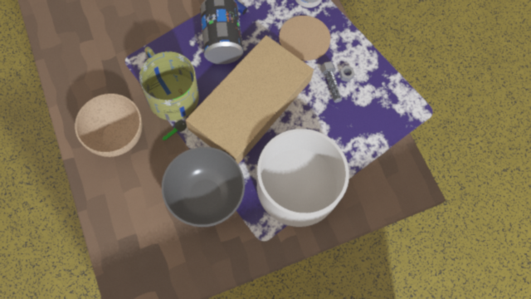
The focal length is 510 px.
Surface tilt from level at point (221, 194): 7 degrees
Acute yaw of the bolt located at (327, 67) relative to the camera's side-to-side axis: 76 degrees
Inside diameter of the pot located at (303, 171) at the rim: 14.1 cm
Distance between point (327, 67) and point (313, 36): 8.7 cm
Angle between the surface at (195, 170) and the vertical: 46 degrees
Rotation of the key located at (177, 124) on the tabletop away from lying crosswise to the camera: 42 degrees
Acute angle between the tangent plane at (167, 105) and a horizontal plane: 90 degrees
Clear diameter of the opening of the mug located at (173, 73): 9.4 cm
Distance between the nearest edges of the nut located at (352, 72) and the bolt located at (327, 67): 0.8 cm
